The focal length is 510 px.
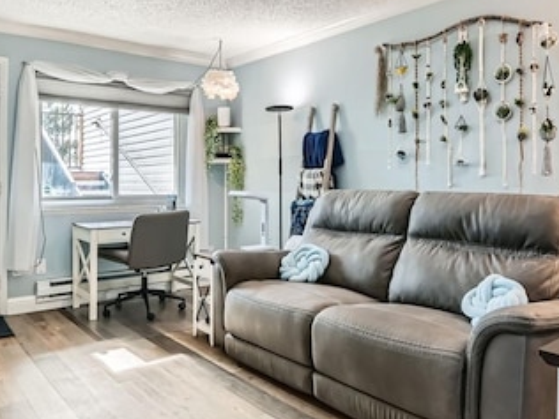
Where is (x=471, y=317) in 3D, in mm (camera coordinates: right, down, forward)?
(865, 481, 2343)

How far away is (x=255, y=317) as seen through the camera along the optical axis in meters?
2.85

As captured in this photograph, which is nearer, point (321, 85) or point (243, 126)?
point (321, 85)

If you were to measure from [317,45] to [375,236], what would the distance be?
2.03m

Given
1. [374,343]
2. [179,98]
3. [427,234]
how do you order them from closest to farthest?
1. [374,343]
2. [427,234]
3. [179,98]

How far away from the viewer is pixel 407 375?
6.87 ft

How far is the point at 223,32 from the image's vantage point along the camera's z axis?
440cm

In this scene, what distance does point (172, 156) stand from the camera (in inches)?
204

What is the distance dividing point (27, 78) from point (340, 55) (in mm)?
2608

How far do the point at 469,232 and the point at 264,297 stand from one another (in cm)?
115

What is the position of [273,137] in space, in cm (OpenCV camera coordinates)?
(-7, -71, 488)

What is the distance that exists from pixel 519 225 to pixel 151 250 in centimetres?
271

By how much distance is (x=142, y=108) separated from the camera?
4.87 m

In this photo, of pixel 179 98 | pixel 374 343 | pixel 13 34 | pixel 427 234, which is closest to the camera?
pixel 374 343

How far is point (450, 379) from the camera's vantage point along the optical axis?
1.97 m

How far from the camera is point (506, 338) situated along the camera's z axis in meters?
1.84

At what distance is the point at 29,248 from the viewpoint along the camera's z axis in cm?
417

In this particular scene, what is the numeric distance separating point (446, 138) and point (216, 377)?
2074 mm

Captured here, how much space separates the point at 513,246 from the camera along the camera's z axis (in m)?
2.49

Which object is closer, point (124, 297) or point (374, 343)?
point (374, 343)

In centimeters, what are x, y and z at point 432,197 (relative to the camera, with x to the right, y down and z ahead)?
(86, -8, 289)

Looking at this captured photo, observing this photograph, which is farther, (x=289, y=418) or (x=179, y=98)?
(x=179, y=98)

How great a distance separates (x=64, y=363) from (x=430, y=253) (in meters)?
2.26
